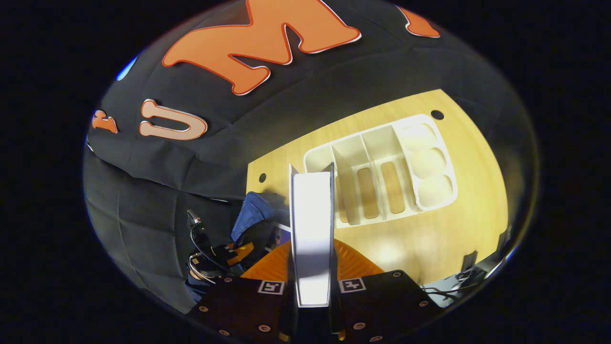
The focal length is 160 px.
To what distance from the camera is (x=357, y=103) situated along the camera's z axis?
493mm

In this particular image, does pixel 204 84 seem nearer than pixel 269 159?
Yes

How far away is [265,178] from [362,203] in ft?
1.653

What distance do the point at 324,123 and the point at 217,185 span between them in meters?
0.754

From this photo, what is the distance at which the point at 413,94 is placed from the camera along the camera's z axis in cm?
44.5

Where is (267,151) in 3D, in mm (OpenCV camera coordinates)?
(-213, -147, 807)

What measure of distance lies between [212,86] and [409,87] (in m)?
0.644

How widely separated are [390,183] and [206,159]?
85.6cm

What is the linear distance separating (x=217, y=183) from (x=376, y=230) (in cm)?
89.6

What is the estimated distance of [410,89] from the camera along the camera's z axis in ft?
1.281

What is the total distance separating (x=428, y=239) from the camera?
0.315 meters

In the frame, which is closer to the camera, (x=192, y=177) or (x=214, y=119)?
(x=214, y=119)

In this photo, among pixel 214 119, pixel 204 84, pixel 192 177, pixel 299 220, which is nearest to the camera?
pixel 299 220

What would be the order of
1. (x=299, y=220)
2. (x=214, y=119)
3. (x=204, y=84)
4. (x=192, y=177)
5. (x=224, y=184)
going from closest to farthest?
(x=299, y=220) < (x=204, y=84) < (x=214, y=119) < (x=192, y=177) < (x=224, y=184)

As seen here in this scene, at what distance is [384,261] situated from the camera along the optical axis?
1.210ft

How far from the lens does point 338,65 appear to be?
0.291m

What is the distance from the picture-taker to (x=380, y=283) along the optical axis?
0.192ft

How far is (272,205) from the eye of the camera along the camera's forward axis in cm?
57.5

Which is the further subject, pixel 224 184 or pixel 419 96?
pixel 224 184

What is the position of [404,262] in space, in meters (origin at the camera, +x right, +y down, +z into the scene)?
(0.301, 0.305, 0.331)

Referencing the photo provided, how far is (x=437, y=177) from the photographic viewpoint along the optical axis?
24.6 centimetres

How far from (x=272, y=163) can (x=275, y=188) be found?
6.09 inches

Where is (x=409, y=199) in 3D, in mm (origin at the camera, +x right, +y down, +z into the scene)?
(313, 82, 388)
